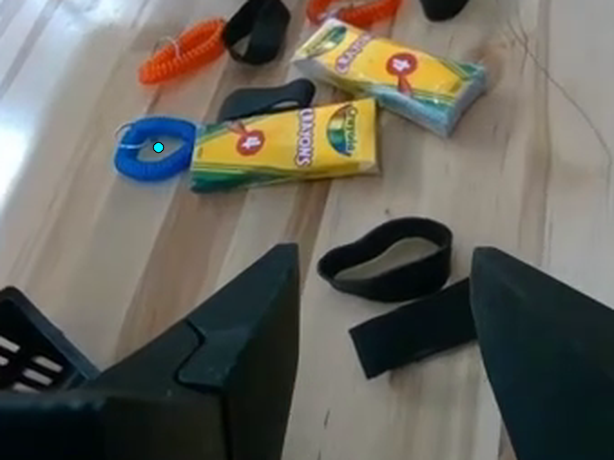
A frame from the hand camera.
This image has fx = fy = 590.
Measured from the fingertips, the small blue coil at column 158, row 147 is 25 cm away.
